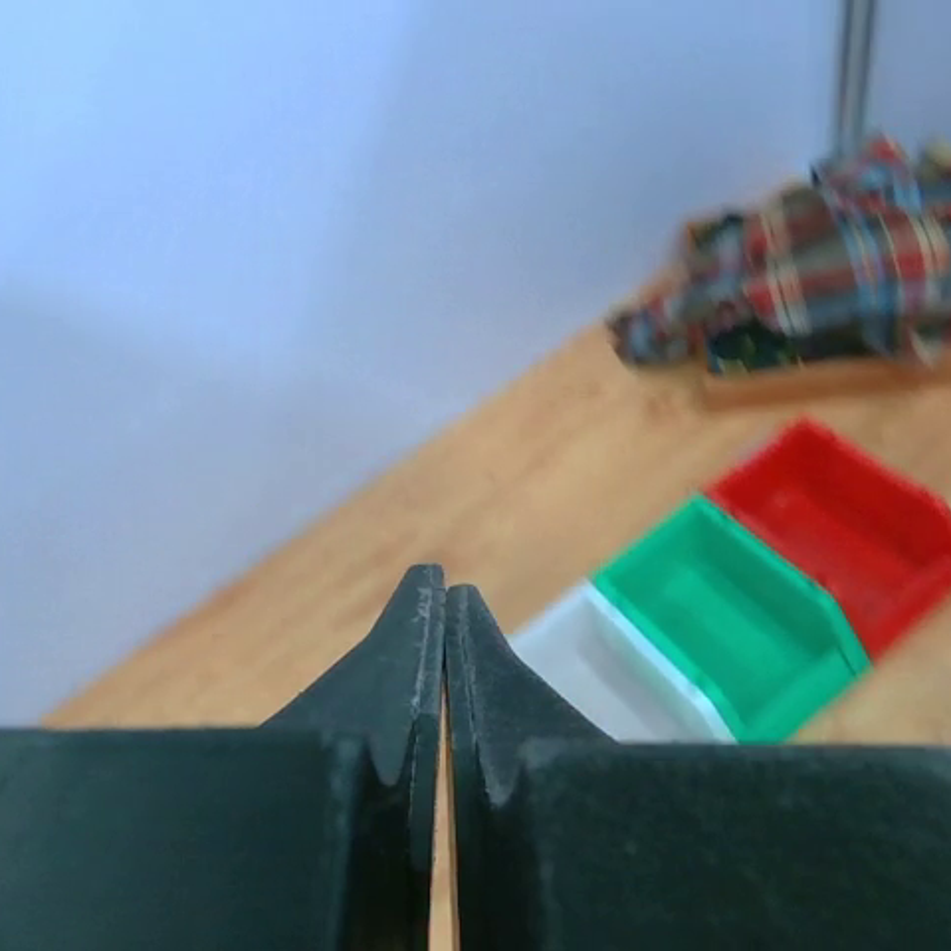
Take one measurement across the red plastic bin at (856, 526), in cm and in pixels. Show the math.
Actual span ≈ 17.9 cm
Opposite edges: (771, 445), (934, 606)
Span in the image = √((934 − 771)² + (606 − 445)²) = 229 px
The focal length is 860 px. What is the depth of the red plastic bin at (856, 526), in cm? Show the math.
Depth = focal length × actual span / span in the image = 860 × 17.9 / 229 = 67.2 cm
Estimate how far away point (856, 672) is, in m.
0.637
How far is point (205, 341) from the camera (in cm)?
73.0
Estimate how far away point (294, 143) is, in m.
0.677
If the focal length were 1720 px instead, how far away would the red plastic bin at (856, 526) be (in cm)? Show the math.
Depth = focal length × actual span / span in the image = 1720 × 17.9 / 229 = 134.4 cm
